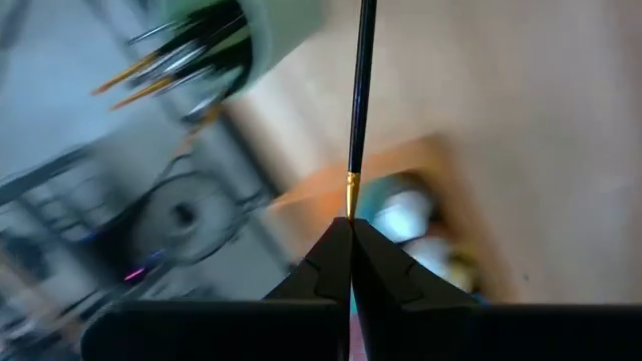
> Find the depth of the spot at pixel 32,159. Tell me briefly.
Roughly 301.7cm from the viewpoint.
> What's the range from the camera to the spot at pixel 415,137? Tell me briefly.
Close to 28.9cm.
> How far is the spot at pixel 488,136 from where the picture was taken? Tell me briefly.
About 26.1cm.
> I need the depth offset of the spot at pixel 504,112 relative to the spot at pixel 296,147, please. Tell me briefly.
Around -11.5cm, I think.
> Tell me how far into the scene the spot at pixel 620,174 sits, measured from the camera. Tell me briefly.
Approximately 23.3cm.
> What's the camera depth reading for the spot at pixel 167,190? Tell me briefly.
169.1cm, roughly.
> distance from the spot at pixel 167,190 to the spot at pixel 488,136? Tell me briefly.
approx 171.8cm
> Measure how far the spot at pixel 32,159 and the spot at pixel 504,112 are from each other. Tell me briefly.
~399.0cm
